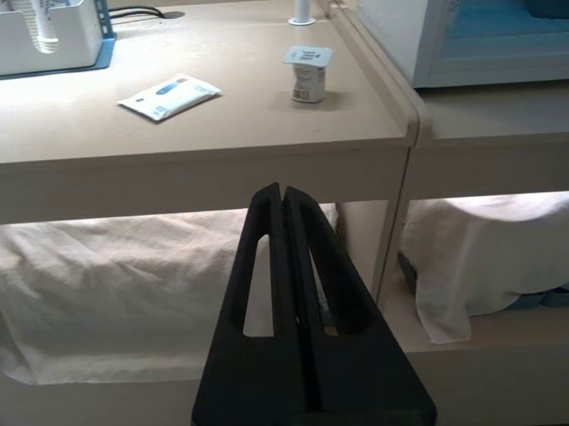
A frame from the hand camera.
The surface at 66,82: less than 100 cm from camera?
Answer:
yes
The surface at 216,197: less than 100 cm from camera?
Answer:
yes
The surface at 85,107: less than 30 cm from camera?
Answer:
no
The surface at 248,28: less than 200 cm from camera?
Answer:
yes
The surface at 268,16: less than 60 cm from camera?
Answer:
no
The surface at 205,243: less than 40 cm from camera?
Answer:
no
